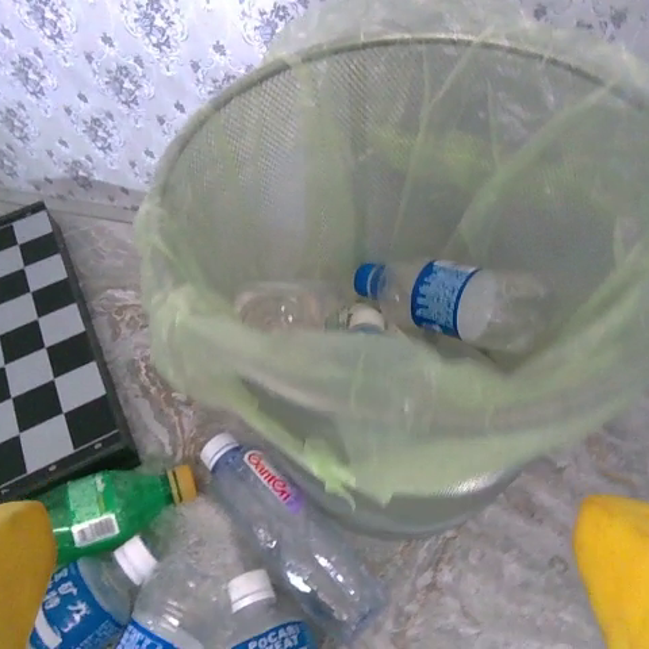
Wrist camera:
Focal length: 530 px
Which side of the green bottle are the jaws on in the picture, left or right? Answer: Right
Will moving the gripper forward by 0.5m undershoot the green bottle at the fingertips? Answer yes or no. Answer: No
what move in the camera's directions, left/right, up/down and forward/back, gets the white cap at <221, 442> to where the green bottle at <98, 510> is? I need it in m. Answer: 0.086m to the left, 0.043m down and 0.040m back
